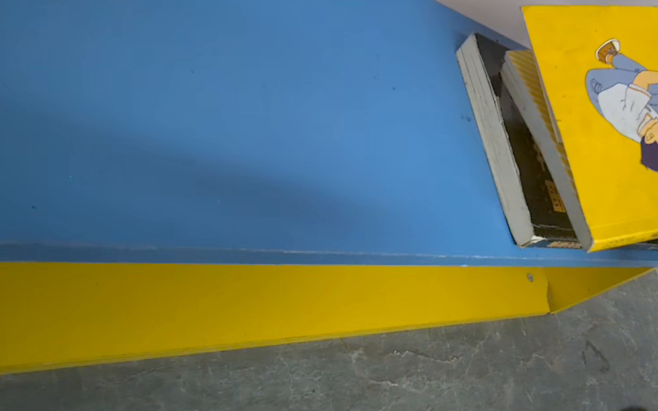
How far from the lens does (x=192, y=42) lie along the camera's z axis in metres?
0.213

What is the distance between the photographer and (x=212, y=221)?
0.183m

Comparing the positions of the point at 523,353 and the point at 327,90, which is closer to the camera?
the point at 327,90

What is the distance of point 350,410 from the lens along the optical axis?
322 millimetres

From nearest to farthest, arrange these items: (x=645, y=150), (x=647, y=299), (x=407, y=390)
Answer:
(x=645, y=150) < (x=407, y=390) < (x=647, y=299)

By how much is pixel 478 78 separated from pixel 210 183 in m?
0.190

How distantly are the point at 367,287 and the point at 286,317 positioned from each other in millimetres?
68

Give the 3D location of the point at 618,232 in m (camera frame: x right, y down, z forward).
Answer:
(0.143, 0.013, 0.194)

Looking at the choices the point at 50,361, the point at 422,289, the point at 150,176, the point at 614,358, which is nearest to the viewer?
the point at 150,176

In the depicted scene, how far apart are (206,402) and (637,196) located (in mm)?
266

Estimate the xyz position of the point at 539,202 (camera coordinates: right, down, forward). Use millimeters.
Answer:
(130, -1, 253)

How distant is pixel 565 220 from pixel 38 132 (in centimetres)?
25.7

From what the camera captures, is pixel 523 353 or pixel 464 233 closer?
pixel 464 233

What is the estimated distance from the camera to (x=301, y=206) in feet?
0.657

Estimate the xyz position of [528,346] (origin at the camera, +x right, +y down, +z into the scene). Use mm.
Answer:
(199, 133, 414)

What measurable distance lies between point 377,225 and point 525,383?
0.283 metres

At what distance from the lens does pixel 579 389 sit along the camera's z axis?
41.8cm

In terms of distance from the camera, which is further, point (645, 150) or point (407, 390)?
point (407, 390)

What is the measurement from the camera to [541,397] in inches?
15.49

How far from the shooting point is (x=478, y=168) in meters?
0.265

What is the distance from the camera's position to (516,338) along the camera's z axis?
41.1cm

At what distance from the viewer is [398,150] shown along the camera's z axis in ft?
0.793

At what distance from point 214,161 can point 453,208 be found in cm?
12.2
